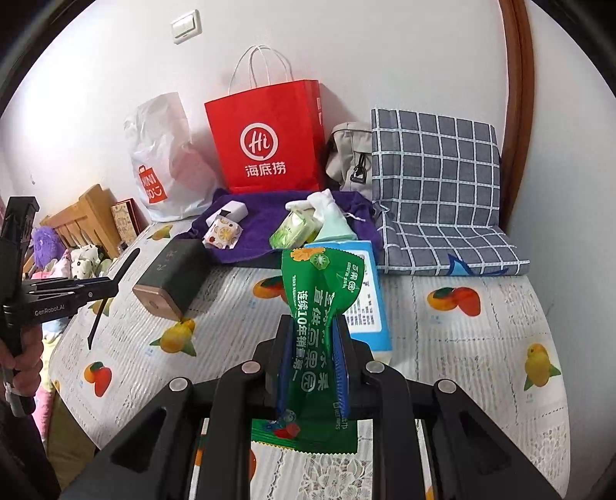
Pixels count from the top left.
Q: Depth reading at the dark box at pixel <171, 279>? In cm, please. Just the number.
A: 28.5
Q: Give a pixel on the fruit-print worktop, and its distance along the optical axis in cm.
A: <481, 346>, 22.1 centimeters
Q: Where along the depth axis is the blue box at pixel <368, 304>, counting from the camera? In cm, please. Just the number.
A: 22.7
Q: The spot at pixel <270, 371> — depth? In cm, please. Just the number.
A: 7.3
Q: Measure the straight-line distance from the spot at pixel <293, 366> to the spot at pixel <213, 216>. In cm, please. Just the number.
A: 43.8
